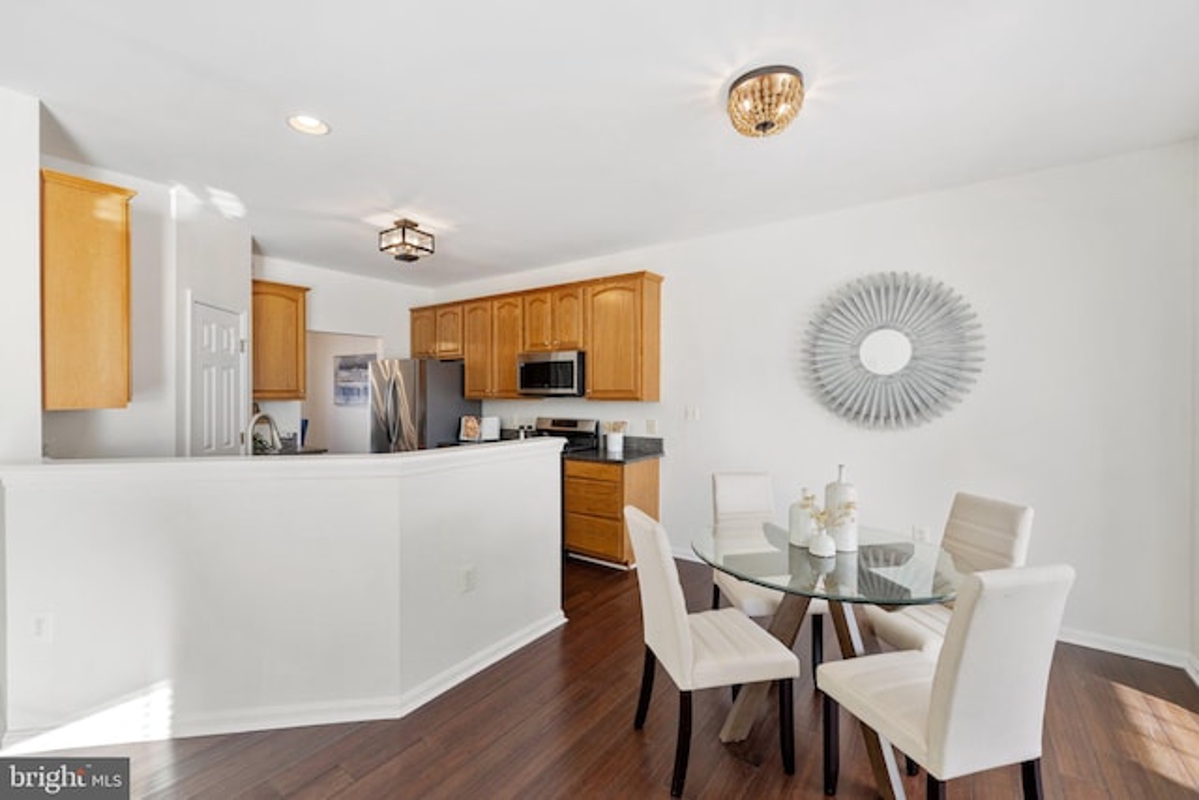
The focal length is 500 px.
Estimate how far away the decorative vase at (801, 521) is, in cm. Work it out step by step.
Endpoints: (802, 488), (802, 548)
Physical size: about 26.4 cm
Size in the image = 548 - 488 = 60 px
Distance from the camera = focal length * physical size / size in the image = 500 * 26.4 / 60 = 220.0 cm
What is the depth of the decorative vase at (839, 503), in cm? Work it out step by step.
Endpoints: (839, 464), (846, 552)
Physical size: about 38.1 cm
Size in the image = sqrt((846 - 839)^2 + (552 - 464)^2) = 88 px
Distance from the camera = focal length * physical size / size in the image = 500 * 38.1 / 88 = 216.5 cm
